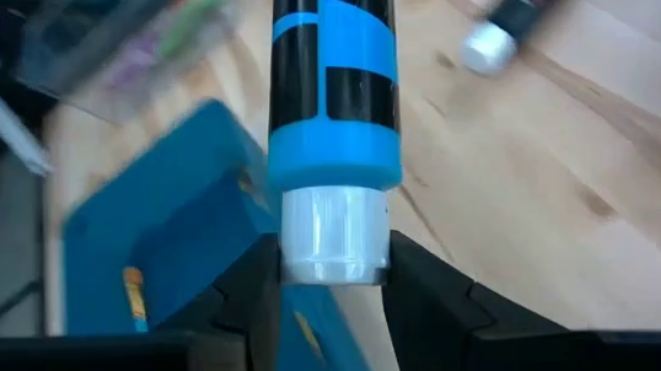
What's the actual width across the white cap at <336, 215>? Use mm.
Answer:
25
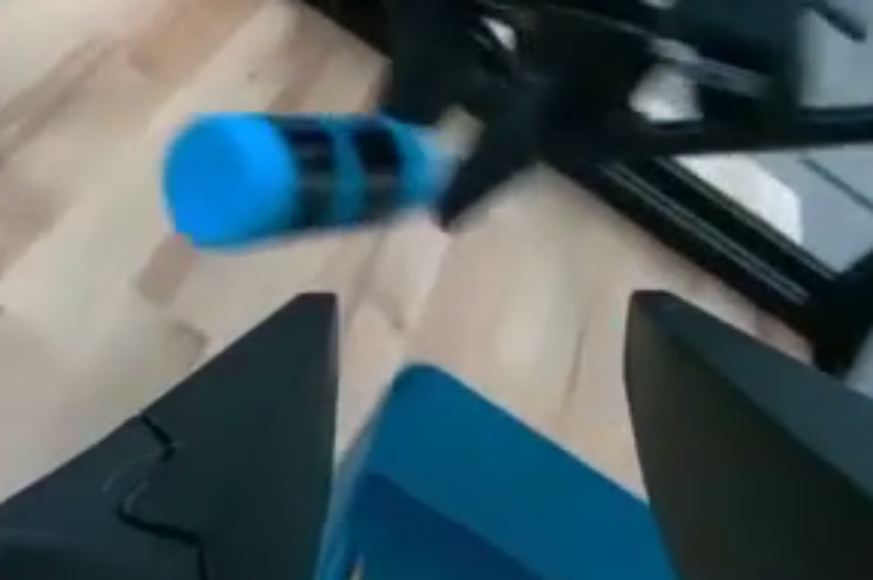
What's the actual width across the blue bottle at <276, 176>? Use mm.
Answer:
31
